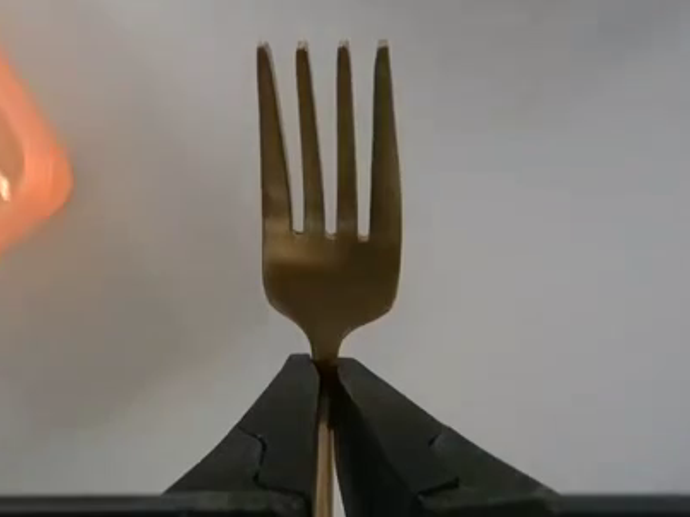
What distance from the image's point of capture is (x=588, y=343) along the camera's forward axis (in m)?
0.27

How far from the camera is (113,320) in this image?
0.24m

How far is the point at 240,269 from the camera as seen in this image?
0.24m

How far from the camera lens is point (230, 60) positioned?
0.793 feet

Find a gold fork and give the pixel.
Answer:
(317, 230)

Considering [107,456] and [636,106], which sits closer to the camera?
[107,456]

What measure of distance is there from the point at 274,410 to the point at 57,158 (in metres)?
0.20

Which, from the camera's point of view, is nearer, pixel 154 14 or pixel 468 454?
pixel 468 454

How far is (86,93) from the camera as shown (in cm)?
23.3

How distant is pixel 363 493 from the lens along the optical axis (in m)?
0.08

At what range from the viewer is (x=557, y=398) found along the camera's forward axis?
0.27m

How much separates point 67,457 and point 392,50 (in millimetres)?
235

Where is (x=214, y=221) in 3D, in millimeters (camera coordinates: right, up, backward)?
(-58, 16, -242)

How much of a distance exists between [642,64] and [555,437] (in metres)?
0.17

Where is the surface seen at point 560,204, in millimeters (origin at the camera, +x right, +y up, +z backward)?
(96, 24, -264)

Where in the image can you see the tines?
(309, 127)

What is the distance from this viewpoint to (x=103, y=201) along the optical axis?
0.771 feet

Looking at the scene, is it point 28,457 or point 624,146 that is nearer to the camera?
point 28,457

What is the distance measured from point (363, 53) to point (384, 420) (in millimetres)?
206
